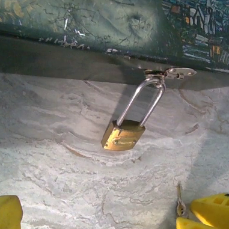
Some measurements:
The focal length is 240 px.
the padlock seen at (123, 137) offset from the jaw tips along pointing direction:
0.095 m.
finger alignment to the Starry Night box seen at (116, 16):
0.009 m to the left, 0.067 m up.
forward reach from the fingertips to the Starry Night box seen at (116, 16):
0.052 m.
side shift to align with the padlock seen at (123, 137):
0.008 m to the left.
